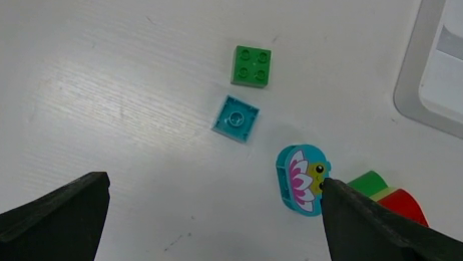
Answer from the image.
The real-world width of the green brick near (252, 61) is close to 31 mm.
The camera sees the green brick near (252, 61) at a depth of 350 mm.
